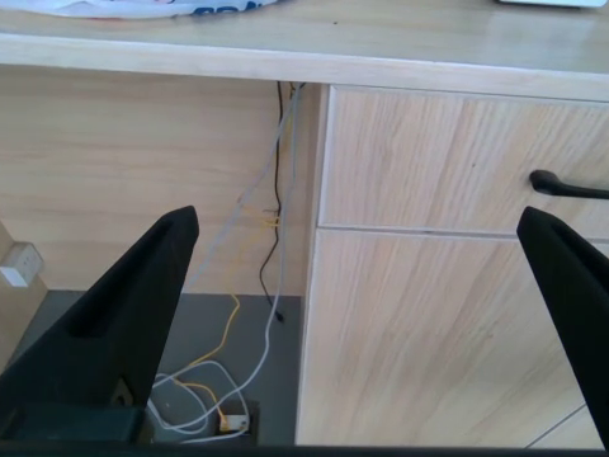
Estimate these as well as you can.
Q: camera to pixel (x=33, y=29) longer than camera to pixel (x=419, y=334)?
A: No
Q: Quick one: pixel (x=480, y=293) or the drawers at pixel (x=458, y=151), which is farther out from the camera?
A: Pixel (x=480, y=293)
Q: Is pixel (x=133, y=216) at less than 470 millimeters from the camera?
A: No
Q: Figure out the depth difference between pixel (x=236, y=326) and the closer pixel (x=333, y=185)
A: About 886 millimeters
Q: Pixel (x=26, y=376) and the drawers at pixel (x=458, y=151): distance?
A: About 274 millimeters
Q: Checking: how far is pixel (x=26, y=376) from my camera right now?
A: About 74 millimeters
